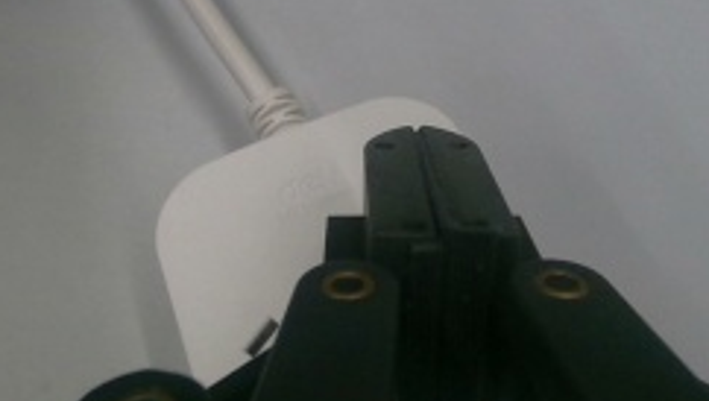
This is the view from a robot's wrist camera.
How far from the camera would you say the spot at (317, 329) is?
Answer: It's about 6.3 centimetres away.
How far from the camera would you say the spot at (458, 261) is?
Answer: It's about 7.2 centimetres away.
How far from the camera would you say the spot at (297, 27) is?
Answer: It's about 18.5 centimetres away.
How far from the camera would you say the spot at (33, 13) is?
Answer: It's about 19.0 centimetres away.
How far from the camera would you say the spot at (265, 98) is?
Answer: It's about 14.9 centimetres away.
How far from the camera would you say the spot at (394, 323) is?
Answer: It's about 6.3 centimetres away.
